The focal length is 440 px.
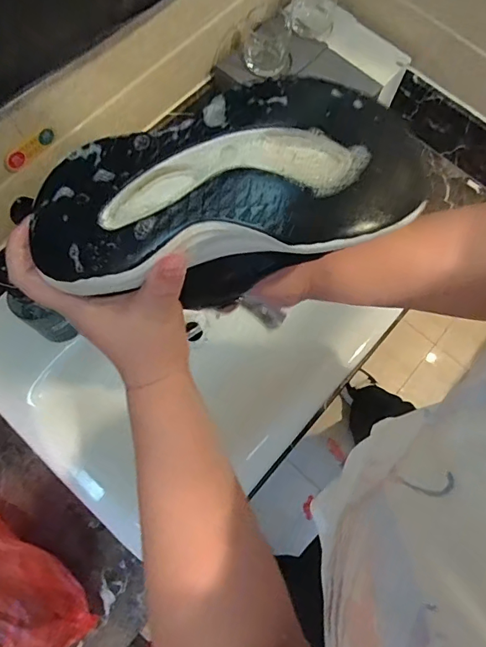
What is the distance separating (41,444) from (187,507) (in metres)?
0.372

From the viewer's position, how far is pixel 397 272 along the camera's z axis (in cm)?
34.0

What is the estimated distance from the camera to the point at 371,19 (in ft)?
2.473

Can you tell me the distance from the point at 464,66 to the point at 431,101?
78 millimetres

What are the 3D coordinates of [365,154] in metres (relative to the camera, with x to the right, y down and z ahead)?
(0.068, -0.094, 0.247)

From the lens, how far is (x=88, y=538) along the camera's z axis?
0.645 m

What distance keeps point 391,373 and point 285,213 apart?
123.7cm

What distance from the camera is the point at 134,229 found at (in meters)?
0.246

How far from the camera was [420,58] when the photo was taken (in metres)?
0.762

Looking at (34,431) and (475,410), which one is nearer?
(475,410)

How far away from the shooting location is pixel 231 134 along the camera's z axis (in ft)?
0.811

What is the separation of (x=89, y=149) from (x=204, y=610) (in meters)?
0.276

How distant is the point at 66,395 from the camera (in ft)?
2.034

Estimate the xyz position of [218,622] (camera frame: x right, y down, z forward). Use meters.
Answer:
(-0.014, 0.173, 0.254)

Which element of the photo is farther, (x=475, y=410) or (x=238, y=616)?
(x=238, y=616)

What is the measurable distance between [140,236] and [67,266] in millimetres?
47

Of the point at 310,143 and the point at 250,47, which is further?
the point at 250,47

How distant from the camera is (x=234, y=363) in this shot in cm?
68.4

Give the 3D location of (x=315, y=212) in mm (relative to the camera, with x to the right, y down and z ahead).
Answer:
(40, -61, 242)

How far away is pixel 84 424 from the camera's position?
613 mm

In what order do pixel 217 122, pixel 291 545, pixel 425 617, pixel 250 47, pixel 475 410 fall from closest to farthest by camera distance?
pixel 425 617
pixel 475 410
pixel 217 122
pixel 250 47
pixel 291 545

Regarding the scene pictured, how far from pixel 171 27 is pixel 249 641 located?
0.701 meters

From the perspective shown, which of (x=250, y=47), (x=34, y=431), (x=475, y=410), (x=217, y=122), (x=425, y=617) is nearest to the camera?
(x=425, y=617)
